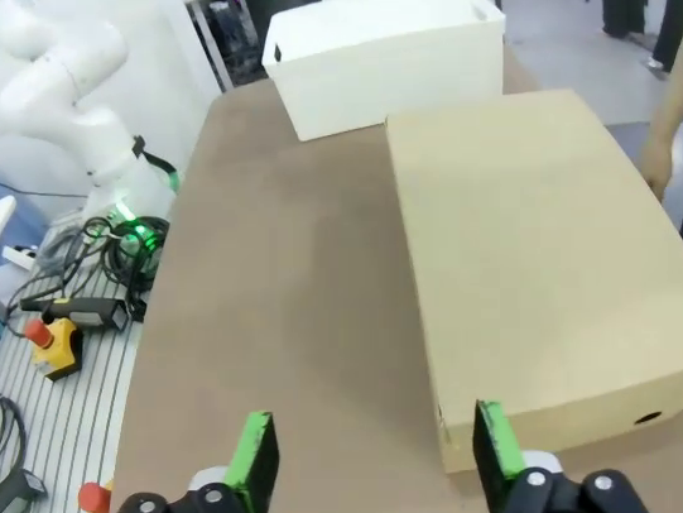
From the viewpoint of this photo, the spot at 144,18 is 1.47 meters away.
The distance between the lens and the spot at 89,277 is 0.78 meters.
Measured in 3D, the distance from the spot at 604,63 to the spot at 89,277 is 2.91 meters.
